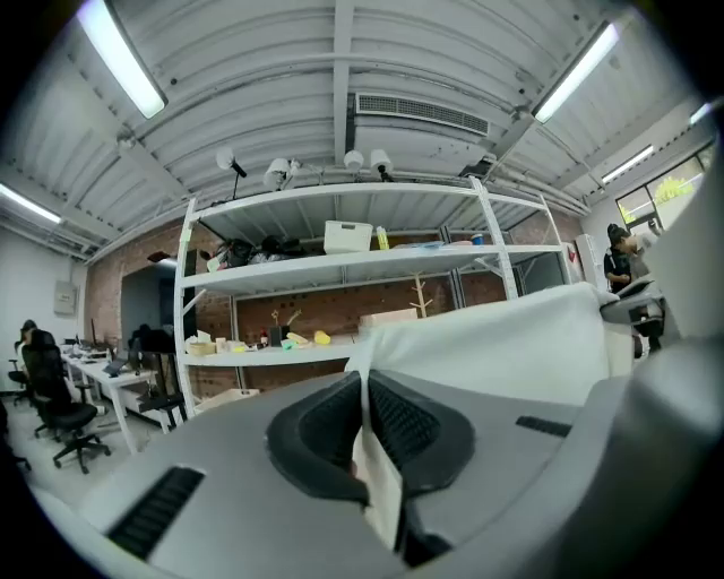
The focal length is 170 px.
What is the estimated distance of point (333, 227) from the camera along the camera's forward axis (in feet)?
2.67

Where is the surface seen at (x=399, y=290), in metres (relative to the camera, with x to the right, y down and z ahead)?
(0.322, 0.011, 1.459)

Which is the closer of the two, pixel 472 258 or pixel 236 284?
pixel 236 284

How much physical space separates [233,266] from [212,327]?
90.6 cm

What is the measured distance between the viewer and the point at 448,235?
1518mm

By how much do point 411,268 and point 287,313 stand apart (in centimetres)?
102.1

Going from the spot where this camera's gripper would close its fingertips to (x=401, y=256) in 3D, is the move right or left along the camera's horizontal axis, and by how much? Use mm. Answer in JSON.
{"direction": "right", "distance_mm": 179}

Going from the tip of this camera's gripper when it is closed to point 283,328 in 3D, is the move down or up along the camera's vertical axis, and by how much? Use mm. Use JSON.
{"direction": "down", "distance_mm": 168}

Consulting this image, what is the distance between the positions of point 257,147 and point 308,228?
1.15 m

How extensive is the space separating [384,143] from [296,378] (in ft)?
6.92

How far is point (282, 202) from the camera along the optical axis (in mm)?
888

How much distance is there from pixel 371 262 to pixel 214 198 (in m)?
1.90

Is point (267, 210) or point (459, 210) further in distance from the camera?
point (459, 210)

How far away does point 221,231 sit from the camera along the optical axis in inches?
39.21

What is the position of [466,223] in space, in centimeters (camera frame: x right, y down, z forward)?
(99.9, -63.2, 143.9)

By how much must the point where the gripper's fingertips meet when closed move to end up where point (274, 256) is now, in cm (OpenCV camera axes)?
(-44.8, -21.7, 67.8)

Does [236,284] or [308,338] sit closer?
[236,284]

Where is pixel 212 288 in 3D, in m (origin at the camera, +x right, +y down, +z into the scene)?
(-0.946, 0.001, 0.870)

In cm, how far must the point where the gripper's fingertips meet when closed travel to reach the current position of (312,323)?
131.4

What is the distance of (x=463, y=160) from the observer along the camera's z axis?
53.92 inches

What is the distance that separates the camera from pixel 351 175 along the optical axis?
4.998 feet

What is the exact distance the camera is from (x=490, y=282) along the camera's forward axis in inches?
61.99

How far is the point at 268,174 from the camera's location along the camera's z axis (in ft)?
2.89

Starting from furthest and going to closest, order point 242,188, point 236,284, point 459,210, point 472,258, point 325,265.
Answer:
1. point 242,188
2. point 459,210
3. point 472,258
4. point 236,284
5. point 325,265

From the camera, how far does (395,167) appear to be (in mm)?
1504

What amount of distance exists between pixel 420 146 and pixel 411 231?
0.81 m

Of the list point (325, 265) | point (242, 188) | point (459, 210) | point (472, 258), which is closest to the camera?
point (325, 265)
